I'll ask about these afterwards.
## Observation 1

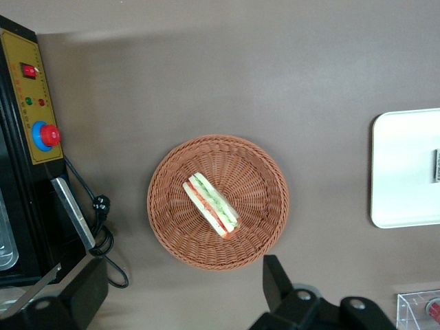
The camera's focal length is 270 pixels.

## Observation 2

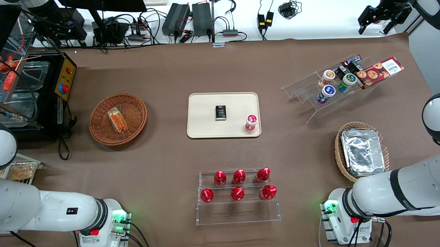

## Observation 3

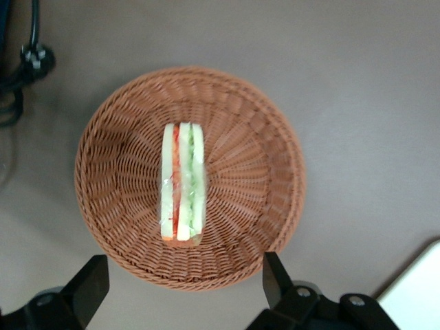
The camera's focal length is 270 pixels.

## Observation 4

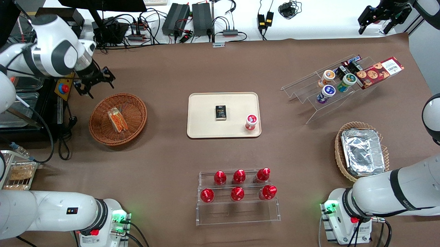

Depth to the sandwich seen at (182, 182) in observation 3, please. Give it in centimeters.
It's roughly 29.6 cm from the lens.
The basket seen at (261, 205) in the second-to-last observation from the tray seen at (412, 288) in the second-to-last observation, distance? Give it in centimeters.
I'd say 27.6 cm.
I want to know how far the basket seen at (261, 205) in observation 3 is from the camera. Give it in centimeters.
Roughly 38.3 cm from the viewpoint.
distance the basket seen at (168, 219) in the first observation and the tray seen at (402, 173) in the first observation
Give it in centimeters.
~53.3 cm
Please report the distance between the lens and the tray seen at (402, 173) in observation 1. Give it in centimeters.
That's 59.5 cm.
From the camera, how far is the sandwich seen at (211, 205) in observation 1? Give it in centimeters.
About 51.0 cm from the camera.
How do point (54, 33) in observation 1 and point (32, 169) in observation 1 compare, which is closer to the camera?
The closer one is point (32, 169) in observation 1.
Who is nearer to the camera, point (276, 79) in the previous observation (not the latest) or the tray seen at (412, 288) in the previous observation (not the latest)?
Point (276, 79) in the previous observation (not the latest) is the nearer one.
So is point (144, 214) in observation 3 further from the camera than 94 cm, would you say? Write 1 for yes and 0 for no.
0
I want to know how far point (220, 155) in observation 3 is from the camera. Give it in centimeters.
36.3 cm.
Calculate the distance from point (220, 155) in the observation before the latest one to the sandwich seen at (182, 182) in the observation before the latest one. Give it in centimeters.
They're about 8.6 cm apart.
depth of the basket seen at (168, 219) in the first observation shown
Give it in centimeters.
58.8 cm or so.
